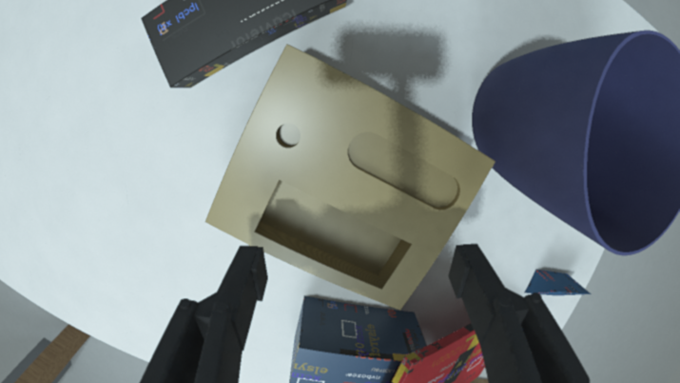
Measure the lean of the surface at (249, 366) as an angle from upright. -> 90°
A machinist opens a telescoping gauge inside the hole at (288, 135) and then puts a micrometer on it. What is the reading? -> 0.014m
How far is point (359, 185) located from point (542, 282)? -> 0.216m
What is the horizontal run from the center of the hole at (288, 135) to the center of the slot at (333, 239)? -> 0.066m
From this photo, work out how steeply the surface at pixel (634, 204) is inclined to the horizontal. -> 90°
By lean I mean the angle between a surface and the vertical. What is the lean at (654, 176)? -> 1°
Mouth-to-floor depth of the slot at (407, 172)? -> 0.005m
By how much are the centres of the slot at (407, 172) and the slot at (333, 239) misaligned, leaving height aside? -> 0.057m
